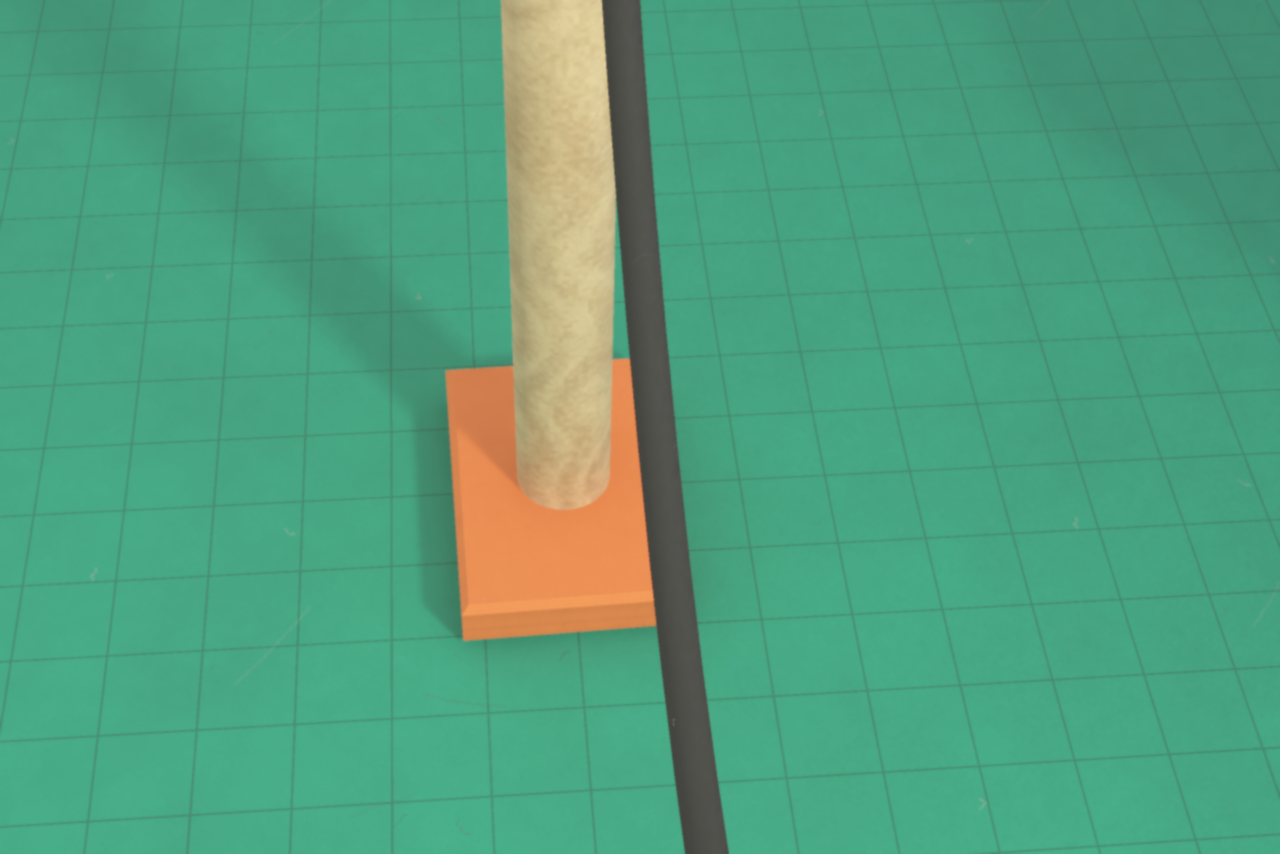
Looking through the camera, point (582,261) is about 18.1 inches away.
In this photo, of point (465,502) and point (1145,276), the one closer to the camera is point (465,502).
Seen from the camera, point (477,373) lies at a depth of 22.1 inches.
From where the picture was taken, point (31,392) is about 22.5 inches away.
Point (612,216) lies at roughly 18.1 inches from the camera.
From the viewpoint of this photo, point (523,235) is 18.0 inches away.
